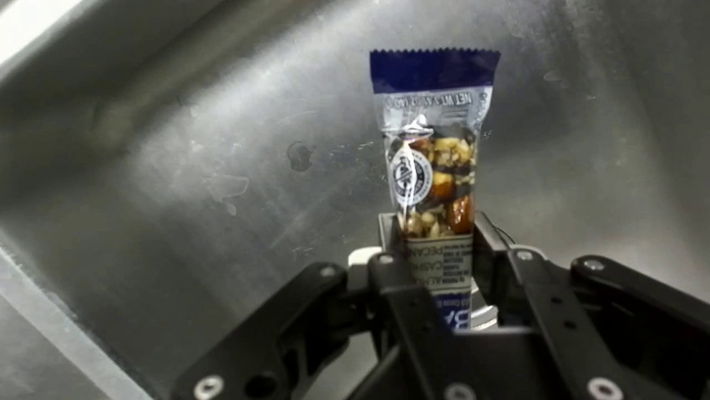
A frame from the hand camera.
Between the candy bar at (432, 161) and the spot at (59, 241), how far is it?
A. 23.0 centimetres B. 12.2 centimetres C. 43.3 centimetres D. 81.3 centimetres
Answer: A. 23.0 centimetres
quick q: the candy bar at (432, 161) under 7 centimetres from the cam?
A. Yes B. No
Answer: B. No
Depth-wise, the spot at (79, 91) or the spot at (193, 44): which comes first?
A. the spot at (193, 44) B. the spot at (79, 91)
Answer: B. the spot at (79, 91)
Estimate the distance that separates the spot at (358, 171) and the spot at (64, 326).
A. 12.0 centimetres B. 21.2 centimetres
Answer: B. 21.2 centimetres
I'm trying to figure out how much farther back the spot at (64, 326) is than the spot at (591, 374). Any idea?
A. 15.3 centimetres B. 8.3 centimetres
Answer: A. 15.3 centimetres
